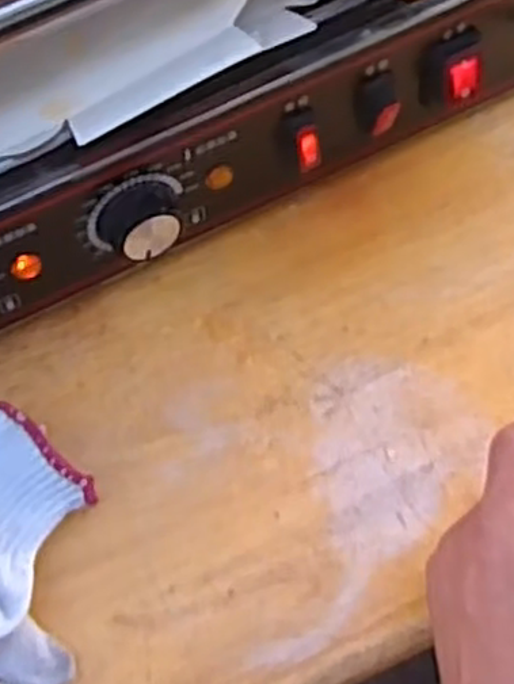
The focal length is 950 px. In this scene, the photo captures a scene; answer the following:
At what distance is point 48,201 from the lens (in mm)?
435

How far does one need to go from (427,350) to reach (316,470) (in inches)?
3.60

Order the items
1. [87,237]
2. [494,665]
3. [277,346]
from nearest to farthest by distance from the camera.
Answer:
[494,665] < [87,237] < [277,346]

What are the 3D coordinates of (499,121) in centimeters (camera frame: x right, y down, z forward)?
(14.1, -13.0, 57.2)

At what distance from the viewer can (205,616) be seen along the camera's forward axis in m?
0.47

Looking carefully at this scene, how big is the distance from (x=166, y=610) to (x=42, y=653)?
63mm

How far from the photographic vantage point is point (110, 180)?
1.450ft

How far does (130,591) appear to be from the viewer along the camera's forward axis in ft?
1.55

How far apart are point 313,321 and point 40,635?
0.21 m

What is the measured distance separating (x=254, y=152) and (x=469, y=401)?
17.4 cm

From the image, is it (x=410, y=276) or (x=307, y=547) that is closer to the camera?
(x=307, y=547)

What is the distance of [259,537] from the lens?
0.48m

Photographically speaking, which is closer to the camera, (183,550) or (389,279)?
(183,550)

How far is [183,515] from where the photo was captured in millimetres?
487

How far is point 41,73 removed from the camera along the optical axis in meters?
0.44

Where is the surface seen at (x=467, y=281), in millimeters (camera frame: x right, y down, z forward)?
(114, -34, 539)

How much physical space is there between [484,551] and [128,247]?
0.688ft

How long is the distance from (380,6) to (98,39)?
0.14 meters

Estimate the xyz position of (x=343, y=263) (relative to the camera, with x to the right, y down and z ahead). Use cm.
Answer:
(4.7, -4.4, 53.5)

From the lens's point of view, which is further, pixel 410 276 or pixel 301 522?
pixel 410 276

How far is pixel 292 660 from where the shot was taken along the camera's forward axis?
1.526 feet

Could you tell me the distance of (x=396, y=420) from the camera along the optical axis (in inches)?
20.05

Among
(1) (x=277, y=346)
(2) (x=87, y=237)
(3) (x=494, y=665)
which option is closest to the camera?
(3) (x=494, y=665)
